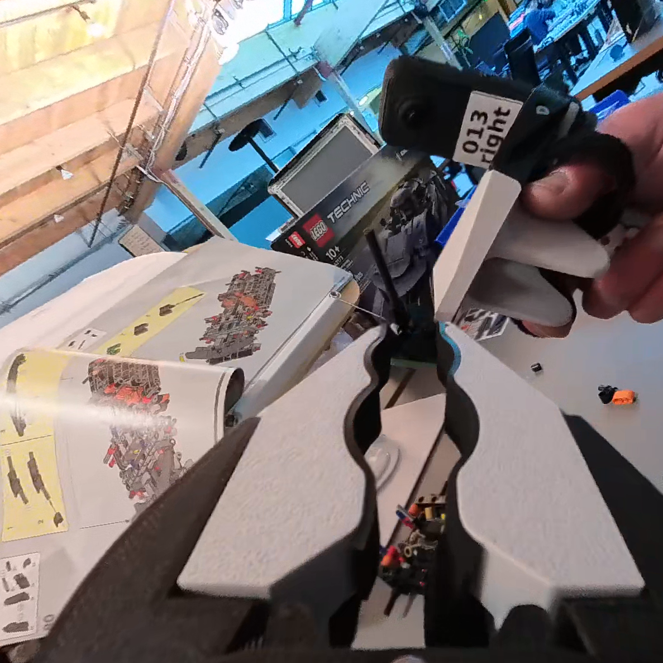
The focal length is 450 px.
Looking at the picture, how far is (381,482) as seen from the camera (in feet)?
1.532

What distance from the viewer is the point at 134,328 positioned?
0.485m

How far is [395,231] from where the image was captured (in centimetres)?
76.6

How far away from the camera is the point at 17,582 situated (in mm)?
352

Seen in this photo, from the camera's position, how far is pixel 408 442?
50.0 centimetres

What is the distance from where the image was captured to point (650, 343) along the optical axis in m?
0.338

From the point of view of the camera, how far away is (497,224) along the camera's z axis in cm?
15.9

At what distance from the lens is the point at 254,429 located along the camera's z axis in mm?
94

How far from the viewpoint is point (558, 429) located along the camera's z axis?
8.2cm
